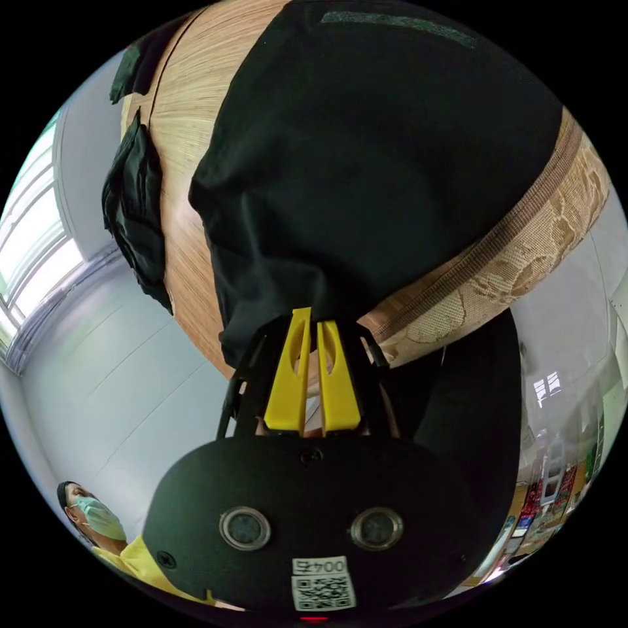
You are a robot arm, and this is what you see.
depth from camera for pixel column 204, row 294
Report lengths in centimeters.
about 46 cm
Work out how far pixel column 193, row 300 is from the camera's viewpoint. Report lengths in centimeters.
about 56 cm
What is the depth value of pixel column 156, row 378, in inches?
about 47 in
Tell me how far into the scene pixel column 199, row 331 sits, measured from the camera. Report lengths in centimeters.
about 76 cm
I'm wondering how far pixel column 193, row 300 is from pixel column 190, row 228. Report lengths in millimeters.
about 325 mm
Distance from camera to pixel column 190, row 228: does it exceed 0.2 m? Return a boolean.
true
